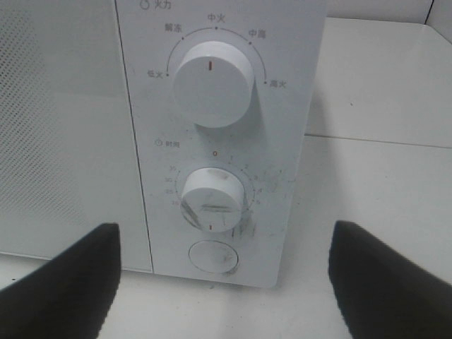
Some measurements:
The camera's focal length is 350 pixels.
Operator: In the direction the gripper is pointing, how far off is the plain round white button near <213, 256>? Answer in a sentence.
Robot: In the pointing direction, the distance still to close between the jaws and the plain round white button near <213, 256> is 106 millimeters.
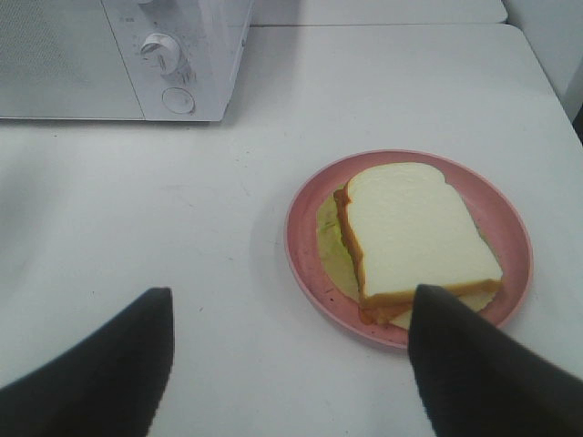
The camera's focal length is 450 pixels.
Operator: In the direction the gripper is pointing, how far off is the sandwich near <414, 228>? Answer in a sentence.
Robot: In the pointing direction, the distance still to close between the jaws and the sandwich near <414, 228> is 239 millimeters.
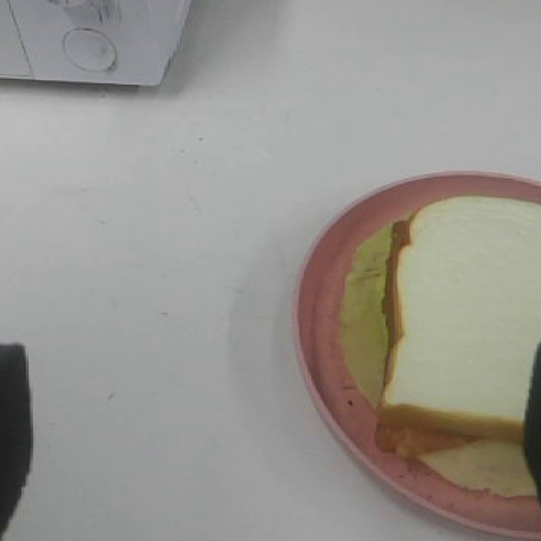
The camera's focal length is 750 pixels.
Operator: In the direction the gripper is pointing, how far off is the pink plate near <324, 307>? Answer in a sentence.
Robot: In the pointing direction, the distance still to close between the jaws and the pink plate near <324, 307> is 263 millimeters.
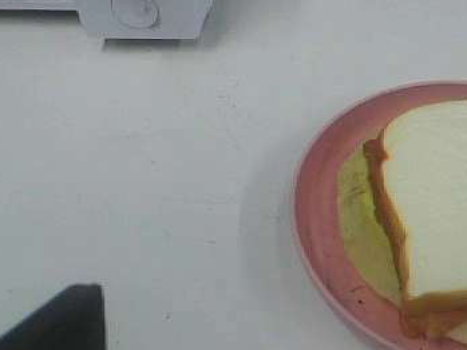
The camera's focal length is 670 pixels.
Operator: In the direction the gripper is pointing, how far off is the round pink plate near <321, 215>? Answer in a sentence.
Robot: In the pointing direction, the distance still to close between the jaws and the round pink plate near <321, 215> is 278 millimeters.
